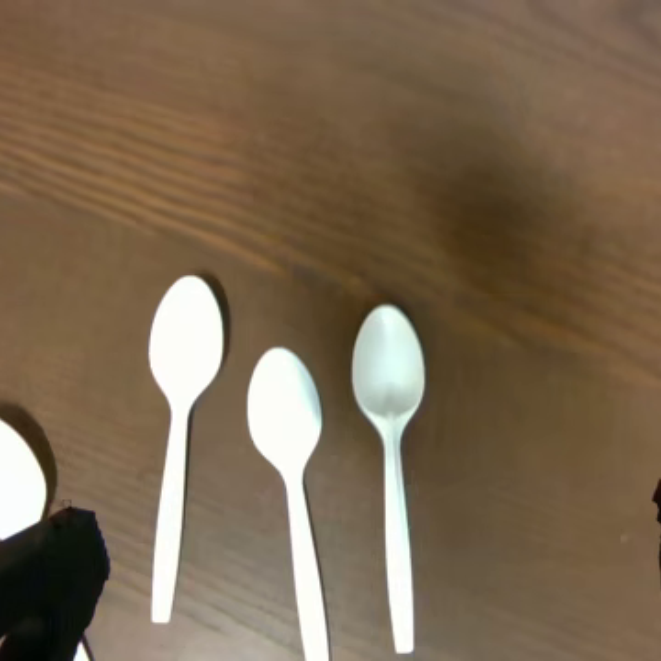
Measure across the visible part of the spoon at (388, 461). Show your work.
Physical size ≈ 14.2 cm
Edge pixels: (388, 305), (388, 592)
Apparent size = 592 - 305 = 287 px
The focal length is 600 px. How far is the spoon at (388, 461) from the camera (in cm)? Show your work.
Distance = focal length * physical size / apparent size = 600 * 14.2 / 287 = 29.7 cm
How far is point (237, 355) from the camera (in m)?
0.32
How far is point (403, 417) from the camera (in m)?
0.31
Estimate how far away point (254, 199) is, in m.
0.34
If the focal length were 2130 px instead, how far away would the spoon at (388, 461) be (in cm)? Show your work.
Distance = focal length * physical size / apparent size = 2130 * 14.2 / 287 = 105.4 cm
